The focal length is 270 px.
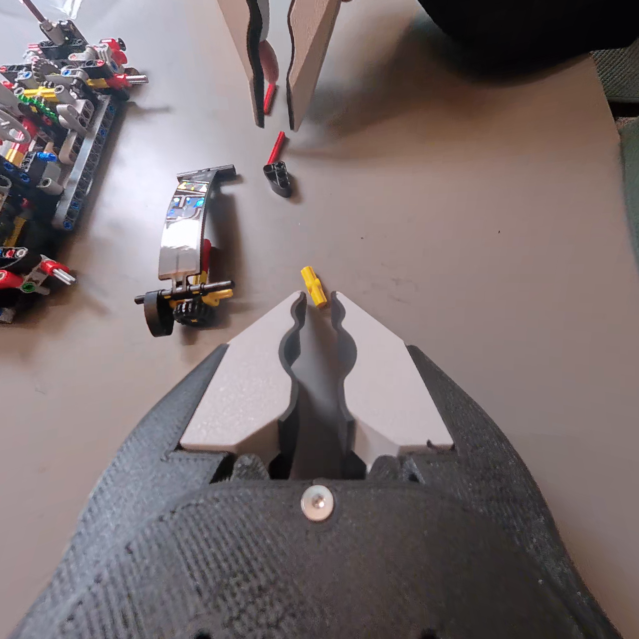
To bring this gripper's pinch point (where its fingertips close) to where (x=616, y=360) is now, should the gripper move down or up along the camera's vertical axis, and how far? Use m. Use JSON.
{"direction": "down", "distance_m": 0.035}

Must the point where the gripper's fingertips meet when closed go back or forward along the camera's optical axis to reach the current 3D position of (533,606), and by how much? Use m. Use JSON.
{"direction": "back", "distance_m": 0.114}

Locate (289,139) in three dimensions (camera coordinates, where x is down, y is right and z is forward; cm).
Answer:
(-12.9, -2.2, 19.3)

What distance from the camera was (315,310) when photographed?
0.512 feet

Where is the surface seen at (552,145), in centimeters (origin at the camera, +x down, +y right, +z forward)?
(-11.1, 14.9, 17.1)

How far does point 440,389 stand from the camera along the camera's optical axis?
0.258 ft

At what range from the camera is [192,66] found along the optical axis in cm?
22.5

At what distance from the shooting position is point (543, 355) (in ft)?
0.450

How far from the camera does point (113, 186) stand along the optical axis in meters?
0.196

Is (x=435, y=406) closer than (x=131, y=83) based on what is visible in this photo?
Yes

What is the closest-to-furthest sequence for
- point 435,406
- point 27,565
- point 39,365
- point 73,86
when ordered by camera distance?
point 435,406
point 27,565
point 39,365
point 73,86

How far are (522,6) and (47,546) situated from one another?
0.417 metres

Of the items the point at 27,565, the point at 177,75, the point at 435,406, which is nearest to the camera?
the point at 435,406

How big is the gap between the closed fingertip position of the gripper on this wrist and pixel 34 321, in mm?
183

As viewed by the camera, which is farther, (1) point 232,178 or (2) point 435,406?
(1) point 232,178

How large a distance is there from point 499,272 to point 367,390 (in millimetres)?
124

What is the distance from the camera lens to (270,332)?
4.00 inches

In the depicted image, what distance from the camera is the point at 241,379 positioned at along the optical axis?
0.081 meters

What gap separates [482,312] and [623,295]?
72 mm

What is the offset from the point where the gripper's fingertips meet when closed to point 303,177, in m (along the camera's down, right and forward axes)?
(-0.082, -0.011, 0.030)

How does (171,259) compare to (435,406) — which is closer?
(435,406)

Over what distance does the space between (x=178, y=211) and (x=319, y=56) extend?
120 mm

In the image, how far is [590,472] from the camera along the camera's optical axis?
0.398 ft

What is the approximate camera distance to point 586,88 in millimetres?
180

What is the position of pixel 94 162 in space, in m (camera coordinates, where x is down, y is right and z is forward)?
(-0.115, -0.165, 0.197)

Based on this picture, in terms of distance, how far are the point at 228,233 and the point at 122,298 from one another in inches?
3.08

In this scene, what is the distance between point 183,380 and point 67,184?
7.98 inches
